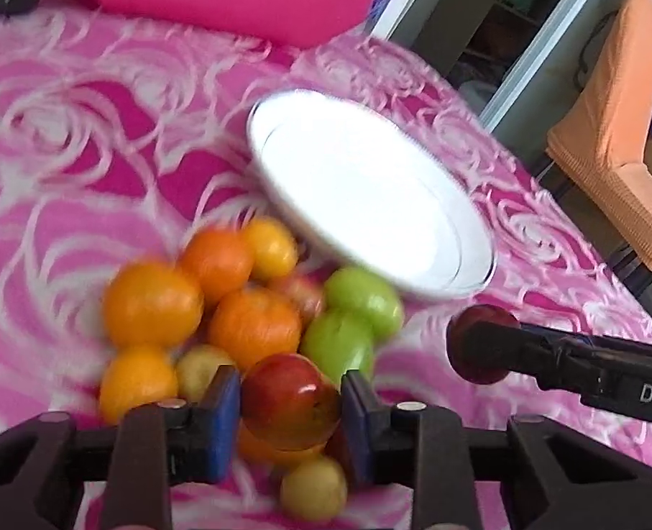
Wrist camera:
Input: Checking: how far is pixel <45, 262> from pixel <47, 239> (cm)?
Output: Around 1.5 centimetres.
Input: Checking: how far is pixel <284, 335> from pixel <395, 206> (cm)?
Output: Around 19.9 centimetres.
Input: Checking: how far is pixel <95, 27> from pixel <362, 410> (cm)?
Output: Around 37.8 centimetres.
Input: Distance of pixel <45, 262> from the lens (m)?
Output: Around 0.220 metres.
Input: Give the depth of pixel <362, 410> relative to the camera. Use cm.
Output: Around 12.1 centimetres.
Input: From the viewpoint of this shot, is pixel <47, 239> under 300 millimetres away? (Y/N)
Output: Y.
